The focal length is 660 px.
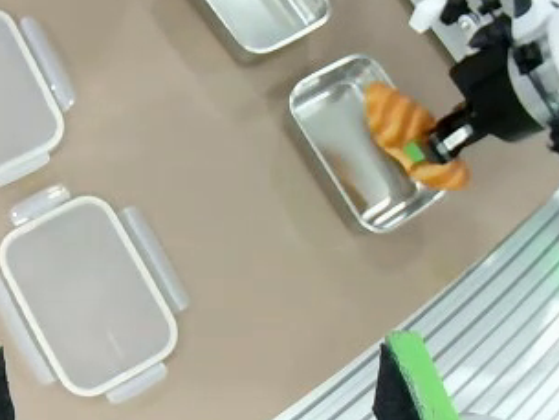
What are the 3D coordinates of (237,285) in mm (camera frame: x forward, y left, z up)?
(695, 43, -79)

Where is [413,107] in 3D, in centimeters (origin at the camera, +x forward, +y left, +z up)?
(66.0, -13.7, 10.2)

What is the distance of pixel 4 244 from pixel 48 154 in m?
0.105

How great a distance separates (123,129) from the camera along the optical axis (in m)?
0.698

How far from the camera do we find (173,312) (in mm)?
671

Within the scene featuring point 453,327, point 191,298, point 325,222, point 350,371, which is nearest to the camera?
point 191,298

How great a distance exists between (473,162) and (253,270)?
318 millimetres

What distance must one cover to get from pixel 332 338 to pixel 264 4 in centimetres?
39.9

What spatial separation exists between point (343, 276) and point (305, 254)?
5.0cm

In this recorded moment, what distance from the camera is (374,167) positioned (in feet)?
2.519

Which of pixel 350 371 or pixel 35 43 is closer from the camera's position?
pixel 35 43

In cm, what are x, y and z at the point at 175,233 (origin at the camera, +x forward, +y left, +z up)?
(68.9, 10.9, -2.5)

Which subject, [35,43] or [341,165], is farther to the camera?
[341,165]

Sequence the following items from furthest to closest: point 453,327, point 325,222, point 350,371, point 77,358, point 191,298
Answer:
point 453,327 → point 350,371 → point 325,222 → point 191,298 → point 77,358

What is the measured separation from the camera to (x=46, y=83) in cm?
68.0

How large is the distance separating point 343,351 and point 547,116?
1.107 feet

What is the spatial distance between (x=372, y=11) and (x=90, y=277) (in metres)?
0.481

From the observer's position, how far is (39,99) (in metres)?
0.674

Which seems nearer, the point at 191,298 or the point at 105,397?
the point at 105,397

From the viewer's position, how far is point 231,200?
71.4 centimetres

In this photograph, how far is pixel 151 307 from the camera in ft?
2.181

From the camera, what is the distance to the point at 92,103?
27.36 inches

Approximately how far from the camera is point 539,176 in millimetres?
839
